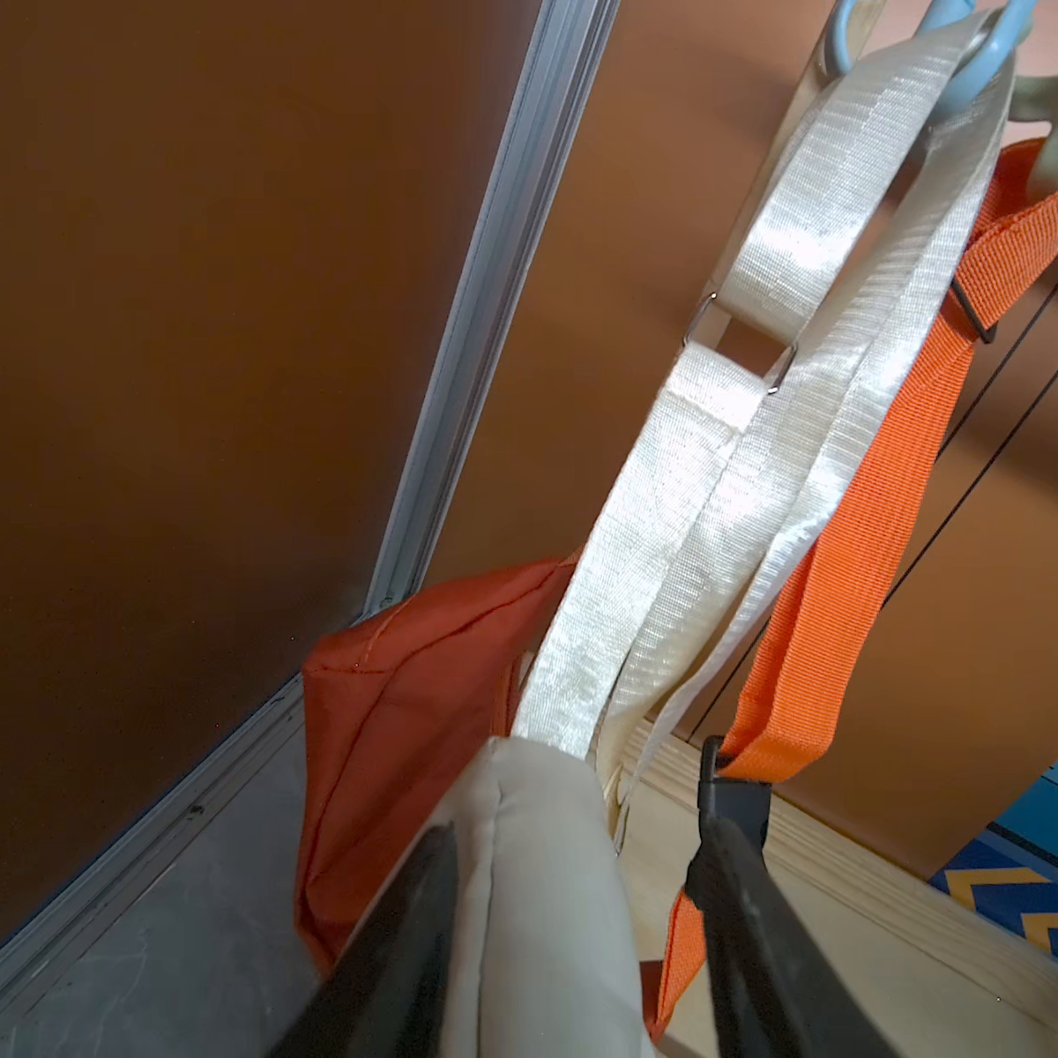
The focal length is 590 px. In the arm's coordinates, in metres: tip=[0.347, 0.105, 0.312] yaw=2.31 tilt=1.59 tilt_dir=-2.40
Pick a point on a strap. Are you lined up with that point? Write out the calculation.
Strap: pixel (834, 592)
Where the gripper would land if lowered straight down: (464, 1049)
Offset right in the picture ≈ 0.116 m
Offset up in the picture ≈ 0.148 m
Picture right, in the arm's axes = (cos(yaw), sin(yaw)) = (cos(2.31), sin(2.31)) = (-0.674, 0.739)
Picture up, in the arm's axes = (-sin(yaw), cos(yaw)) = (-0.739, -0.674)
Move = offset right * picture right + offset up * picture up = 0.116 * (-0.674, 0.739) + 0.148 * (-0.739, -0.674) = (-0.188, -0.014) m
Goal = tip + move = (0.347, 0.105) + (-0.188, -0.014) = (0.159, 0.091) m
Length of the move = sqrt((-0.188)^2 + (-0.014)^2) = 0.189 m
Lined up (within 0.02 m)? 0.189 >= 0.02, so no
